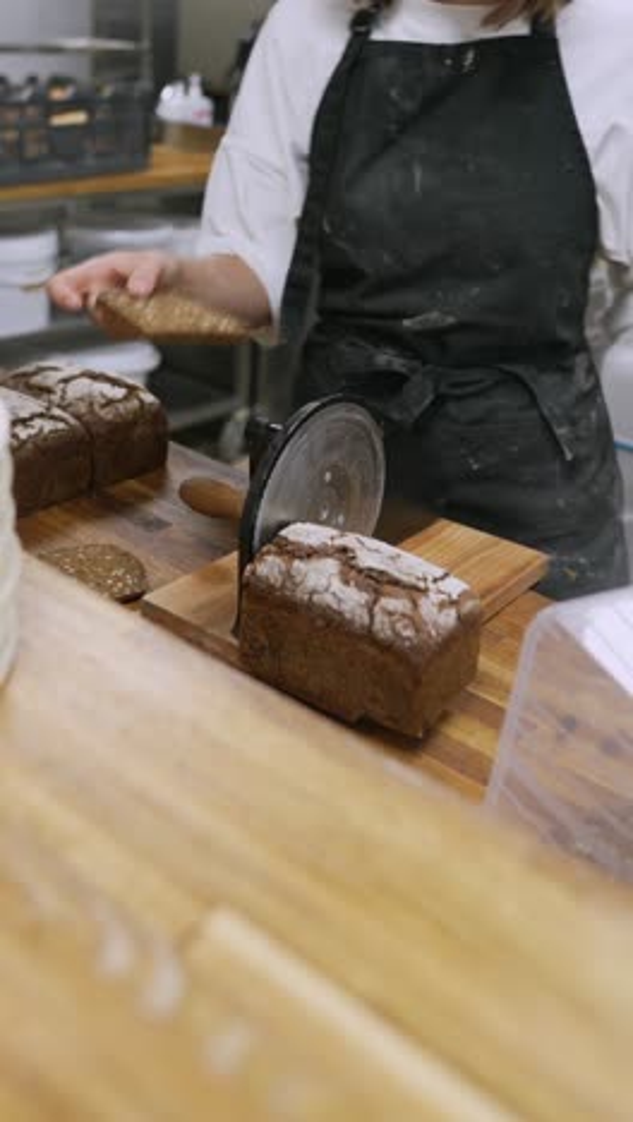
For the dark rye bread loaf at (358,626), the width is 0.4 feet.
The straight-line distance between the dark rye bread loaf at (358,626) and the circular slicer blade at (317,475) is 0.5 feet.
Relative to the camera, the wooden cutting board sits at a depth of 4.7 feet.
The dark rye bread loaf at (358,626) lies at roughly 4.0 feet from the camera.
